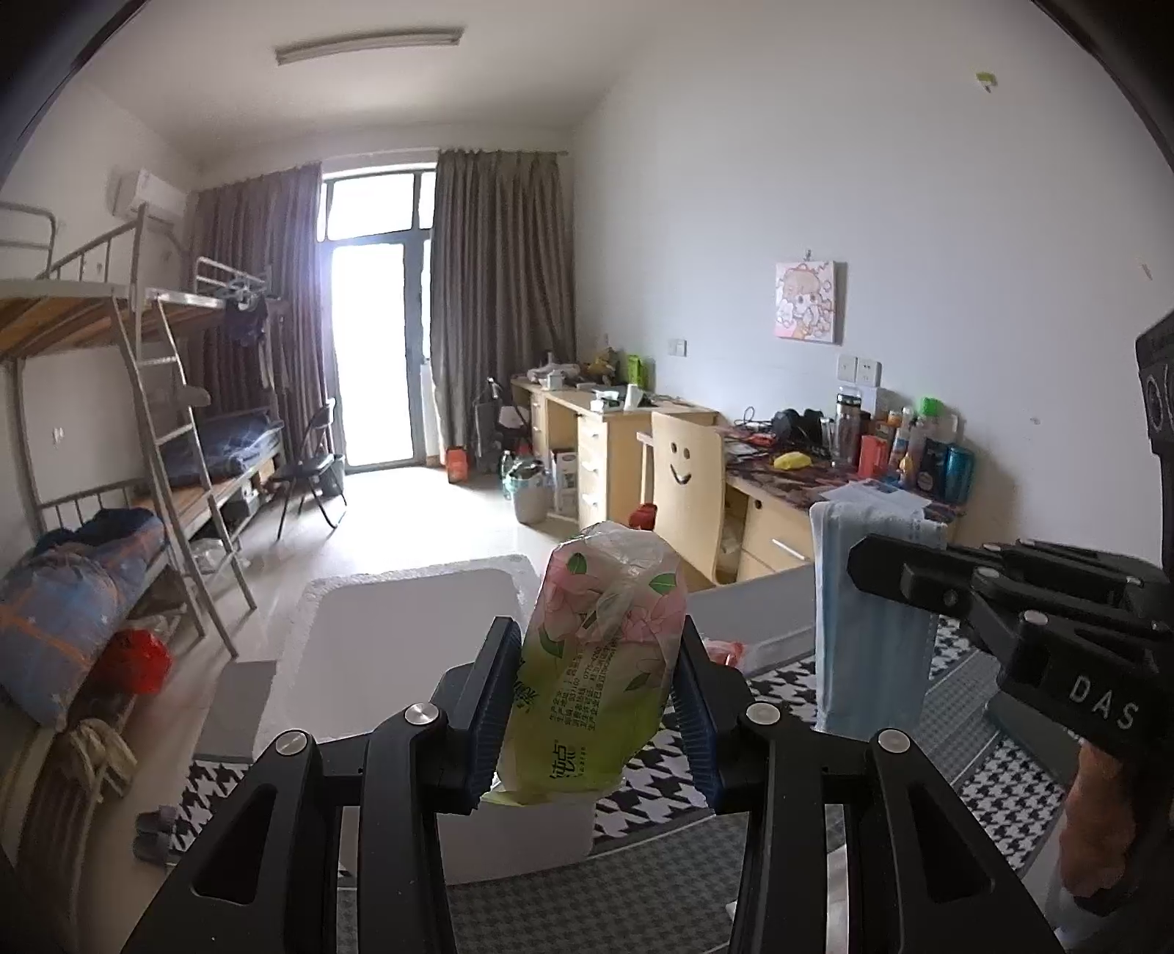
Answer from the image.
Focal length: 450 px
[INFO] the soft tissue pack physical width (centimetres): 3.7
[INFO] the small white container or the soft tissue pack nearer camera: soft tissue pack
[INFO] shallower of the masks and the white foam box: masks
